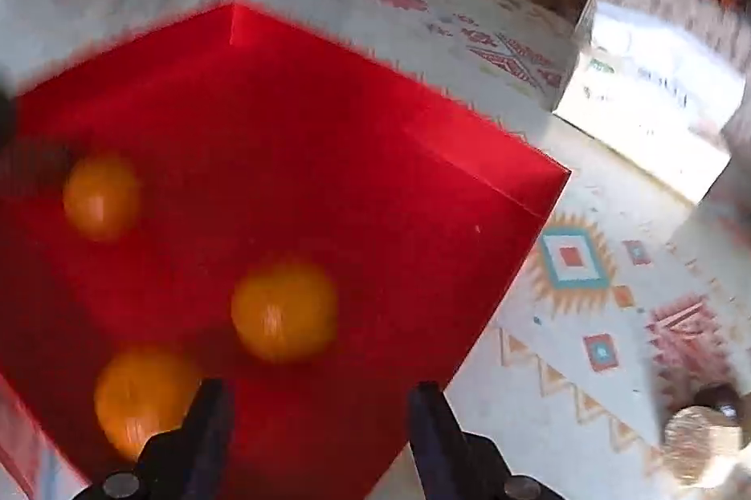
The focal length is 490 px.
I'm about to grab the orange seen at (x=286, y=303). How wide is it? -> 3.4 cm.
Depth estimate for the orange seen at (x=286, y=303), please. -> 15.0 cm.
Not the pixel distance, the real one: how far is the red tray seen at (x=268, y=140) from the orange seen at (x=286, y=303)? -> 12.1 cm.
